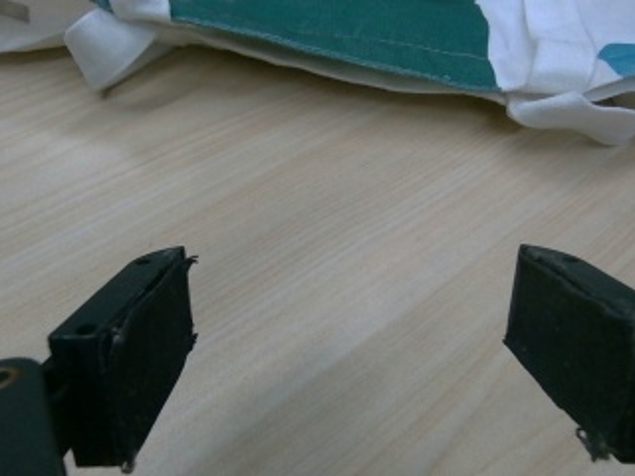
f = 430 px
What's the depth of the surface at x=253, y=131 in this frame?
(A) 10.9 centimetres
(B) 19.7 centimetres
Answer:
B
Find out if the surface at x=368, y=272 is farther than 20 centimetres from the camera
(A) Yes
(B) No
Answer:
B
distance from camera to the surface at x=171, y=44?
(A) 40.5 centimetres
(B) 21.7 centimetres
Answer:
B
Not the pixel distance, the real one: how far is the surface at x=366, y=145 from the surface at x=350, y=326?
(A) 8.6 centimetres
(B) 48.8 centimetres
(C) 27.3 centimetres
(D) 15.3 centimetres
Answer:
A
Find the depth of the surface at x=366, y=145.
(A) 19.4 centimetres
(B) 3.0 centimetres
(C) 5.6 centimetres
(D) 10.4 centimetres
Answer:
A
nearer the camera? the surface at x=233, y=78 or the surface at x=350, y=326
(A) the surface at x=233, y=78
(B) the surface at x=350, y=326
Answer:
B
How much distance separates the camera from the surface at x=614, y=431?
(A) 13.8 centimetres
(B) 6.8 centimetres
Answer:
B
